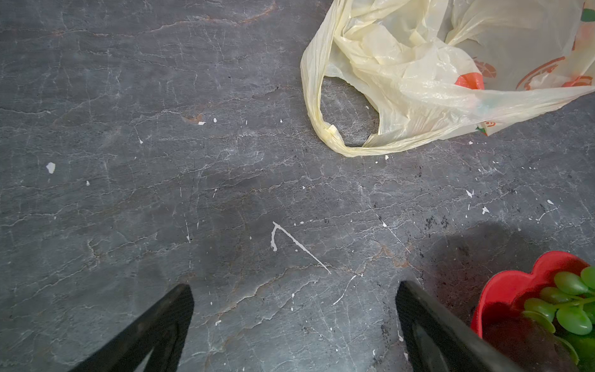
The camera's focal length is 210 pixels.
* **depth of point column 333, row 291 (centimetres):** 19.5
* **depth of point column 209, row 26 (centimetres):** 27.2
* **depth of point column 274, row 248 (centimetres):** 19.8
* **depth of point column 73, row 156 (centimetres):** 19.0
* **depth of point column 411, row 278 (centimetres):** 21.3
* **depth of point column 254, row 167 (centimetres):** 22.0
